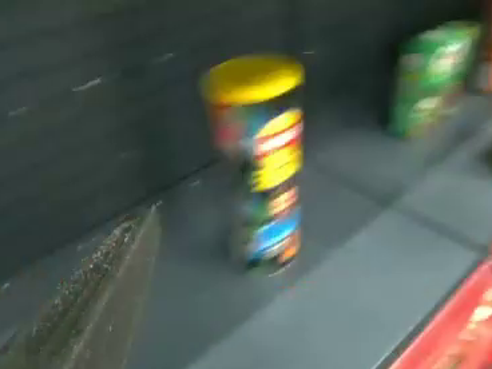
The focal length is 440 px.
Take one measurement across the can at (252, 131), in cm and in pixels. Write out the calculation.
Actual size ≈ 19.7 cm
Edges: (252, 55), (252, 268)
Size in pixels = 268 − 55 = 213 px
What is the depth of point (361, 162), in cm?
60.0
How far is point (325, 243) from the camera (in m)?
0.485
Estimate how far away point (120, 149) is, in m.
0.423
